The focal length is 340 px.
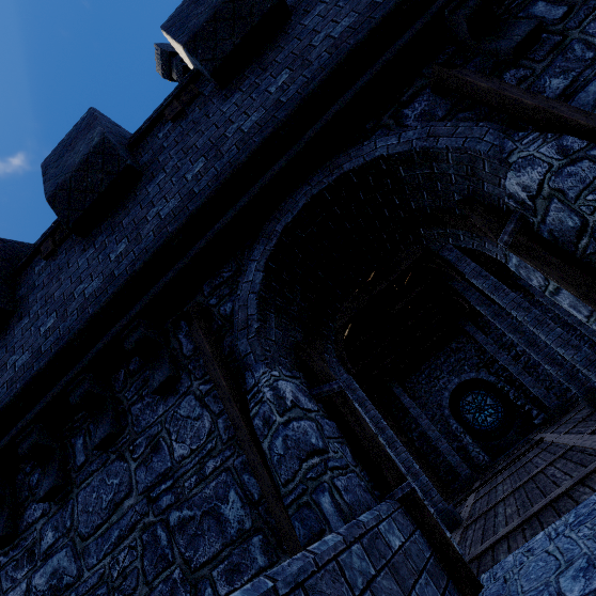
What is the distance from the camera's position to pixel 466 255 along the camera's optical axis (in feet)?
31.1

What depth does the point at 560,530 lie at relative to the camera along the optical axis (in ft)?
10.8

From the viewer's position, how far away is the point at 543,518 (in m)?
4.16

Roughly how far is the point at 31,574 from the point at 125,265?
12.1 ft

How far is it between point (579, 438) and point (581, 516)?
15.6 feet

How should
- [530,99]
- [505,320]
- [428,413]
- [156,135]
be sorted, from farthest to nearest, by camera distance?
[428,413]
[505,320]
[156,135]
[530,99]

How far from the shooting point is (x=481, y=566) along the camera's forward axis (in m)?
4.20

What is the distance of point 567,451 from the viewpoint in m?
6.76

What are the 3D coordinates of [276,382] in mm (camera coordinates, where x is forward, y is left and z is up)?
(3254, 209, -792)

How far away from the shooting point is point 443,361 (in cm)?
1937

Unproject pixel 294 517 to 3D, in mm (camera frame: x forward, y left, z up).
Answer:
(2657, 31, -1647)

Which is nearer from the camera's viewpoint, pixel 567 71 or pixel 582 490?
pixel 567 71

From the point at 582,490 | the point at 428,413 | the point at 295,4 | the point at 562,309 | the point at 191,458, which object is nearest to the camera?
the point at 191,458

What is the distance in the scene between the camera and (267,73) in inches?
168

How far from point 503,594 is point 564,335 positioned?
673 centimetres

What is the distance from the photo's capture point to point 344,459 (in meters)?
3.16

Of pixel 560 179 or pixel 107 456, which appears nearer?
pixel 560 179

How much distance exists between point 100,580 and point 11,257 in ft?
17.6

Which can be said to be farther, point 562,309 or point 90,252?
point 562,309

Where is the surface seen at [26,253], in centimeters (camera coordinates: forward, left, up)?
(599, 481, 79)

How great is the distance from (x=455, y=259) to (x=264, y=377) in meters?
8.01

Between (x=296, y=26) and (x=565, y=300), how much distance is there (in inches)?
188

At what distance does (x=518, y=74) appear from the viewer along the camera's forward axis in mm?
3144
